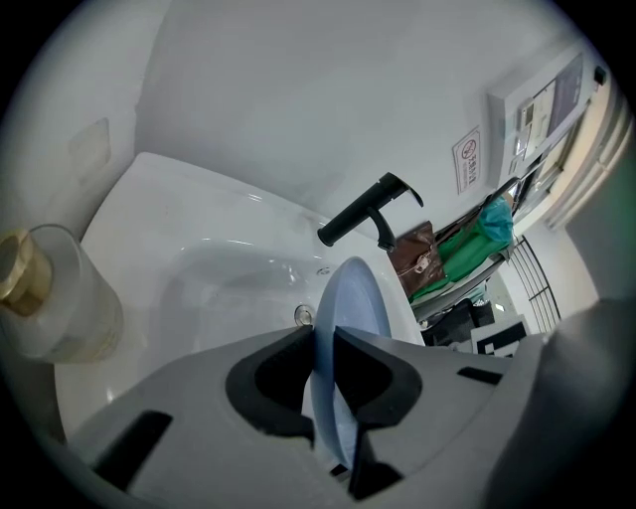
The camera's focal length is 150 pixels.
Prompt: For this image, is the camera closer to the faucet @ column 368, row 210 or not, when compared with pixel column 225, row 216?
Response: no

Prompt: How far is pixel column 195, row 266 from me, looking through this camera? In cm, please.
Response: 17.7 cm

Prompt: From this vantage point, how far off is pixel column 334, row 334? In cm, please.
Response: 9.5 cm

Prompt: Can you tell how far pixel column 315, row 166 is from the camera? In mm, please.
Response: 270 mm

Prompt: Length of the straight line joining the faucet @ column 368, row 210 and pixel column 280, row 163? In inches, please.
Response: 7.1 in

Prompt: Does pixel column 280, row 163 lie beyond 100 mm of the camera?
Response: yes

